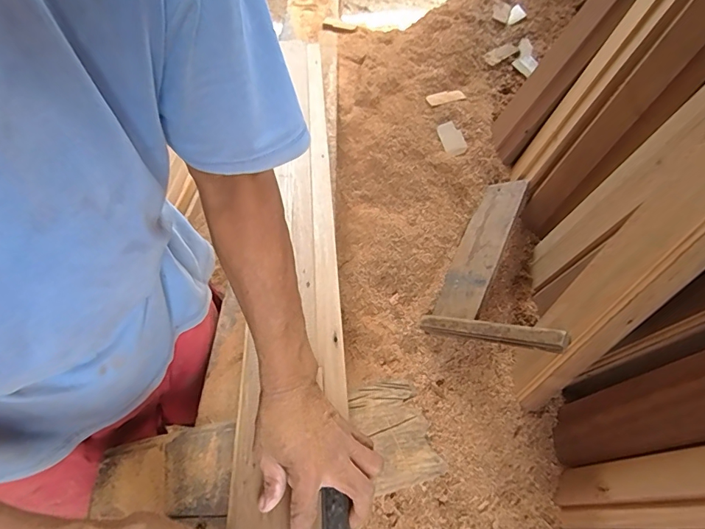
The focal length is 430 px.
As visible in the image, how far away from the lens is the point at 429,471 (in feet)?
1.623

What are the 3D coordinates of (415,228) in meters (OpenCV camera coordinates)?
(0.144, -0.080, 0.976)

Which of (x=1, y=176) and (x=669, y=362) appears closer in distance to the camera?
(x=1, y=176)

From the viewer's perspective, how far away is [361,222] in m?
0.993

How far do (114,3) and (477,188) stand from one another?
87.8 cm

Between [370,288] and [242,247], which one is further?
[370,288]

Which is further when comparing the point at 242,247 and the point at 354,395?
the point at 354,395

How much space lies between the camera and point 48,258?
0.868 ft

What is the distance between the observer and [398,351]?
868 millimetres

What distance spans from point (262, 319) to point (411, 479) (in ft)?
0.841

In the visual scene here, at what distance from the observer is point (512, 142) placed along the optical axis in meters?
1.017

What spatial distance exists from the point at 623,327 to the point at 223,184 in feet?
1.875

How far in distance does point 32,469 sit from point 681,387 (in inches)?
31.15

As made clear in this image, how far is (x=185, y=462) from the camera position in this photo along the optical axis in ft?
1.662

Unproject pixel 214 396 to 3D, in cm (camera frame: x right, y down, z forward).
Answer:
(-18.5, 17.6, 58.7)

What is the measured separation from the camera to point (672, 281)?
1.745 feet

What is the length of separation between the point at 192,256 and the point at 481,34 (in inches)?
40.50

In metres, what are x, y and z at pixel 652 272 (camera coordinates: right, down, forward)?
(0.376, 0.011, 0.535)

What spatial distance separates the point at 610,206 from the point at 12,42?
78.9 cm

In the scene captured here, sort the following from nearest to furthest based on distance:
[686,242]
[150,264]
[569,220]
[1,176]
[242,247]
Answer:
[1,176]
[150,264]
[242,247]
[686,242]
[569,220]

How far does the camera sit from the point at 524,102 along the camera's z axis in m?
1.053

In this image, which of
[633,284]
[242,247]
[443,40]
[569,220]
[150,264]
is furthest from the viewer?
[443,40]

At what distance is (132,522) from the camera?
0.352 m
